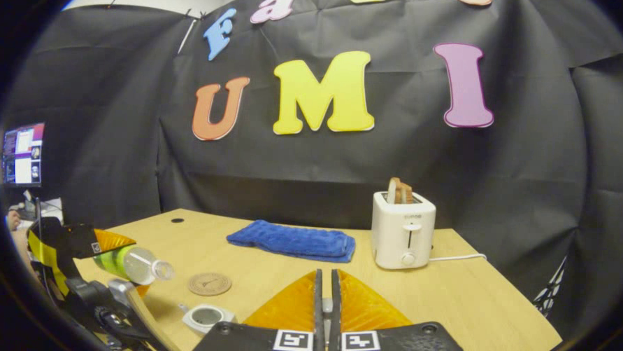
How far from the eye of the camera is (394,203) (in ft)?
1.722

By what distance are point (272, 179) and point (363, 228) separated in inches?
14.88

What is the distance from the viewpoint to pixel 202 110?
977mm

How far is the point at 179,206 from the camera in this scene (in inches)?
41.95

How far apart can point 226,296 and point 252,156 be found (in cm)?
60.3

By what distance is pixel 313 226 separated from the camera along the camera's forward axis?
2.563ft

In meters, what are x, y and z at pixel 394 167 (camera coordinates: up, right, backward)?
(0.026, 0.249, -0.644)

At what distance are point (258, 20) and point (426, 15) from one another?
79.9 cm

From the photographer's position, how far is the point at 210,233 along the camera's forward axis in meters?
0.710

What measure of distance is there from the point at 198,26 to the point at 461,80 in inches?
63.40

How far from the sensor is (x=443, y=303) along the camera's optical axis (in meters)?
0.288

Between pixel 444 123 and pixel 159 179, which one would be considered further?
pixel 159 179

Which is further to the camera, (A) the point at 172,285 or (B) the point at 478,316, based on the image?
(A) the point at 172,285

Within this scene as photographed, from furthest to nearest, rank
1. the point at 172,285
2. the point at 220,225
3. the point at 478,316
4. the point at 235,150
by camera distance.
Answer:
the point at 235,150 > the point at 220,225 > the point at 172,285 > the point at 478,316

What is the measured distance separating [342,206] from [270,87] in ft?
1.913

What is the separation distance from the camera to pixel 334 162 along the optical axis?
0.722 meters

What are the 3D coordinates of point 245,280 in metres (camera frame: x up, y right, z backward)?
(-0.259, -0.148, -0.430)

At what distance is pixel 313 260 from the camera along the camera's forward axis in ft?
1.759

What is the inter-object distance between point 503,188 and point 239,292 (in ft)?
2.452

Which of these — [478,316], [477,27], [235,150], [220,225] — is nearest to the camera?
[478,316]

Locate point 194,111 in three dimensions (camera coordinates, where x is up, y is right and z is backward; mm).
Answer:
(370, -613, -1014)

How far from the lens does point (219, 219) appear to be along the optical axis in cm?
87.4

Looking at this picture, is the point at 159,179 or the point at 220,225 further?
the point at 159,179
